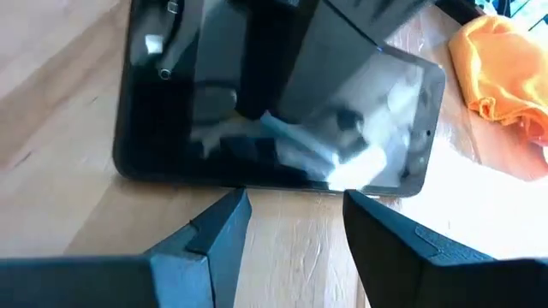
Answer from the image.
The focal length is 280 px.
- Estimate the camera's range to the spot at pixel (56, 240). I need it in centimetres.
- Close to 8.2cm.
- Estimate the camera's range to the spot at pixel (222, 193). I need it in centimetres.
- Close to 11.3cm.
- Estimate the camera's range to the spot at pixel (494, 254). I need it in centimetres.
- Close to 16.8cm.
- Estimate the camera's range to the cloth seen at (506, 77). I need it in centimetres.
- Close to 27.5cm.
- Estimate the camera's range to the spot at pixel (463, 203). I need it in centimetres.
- Close to 17.9cm.
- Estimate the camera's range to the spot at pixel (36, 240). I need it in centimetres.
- Close to 8.0cm.
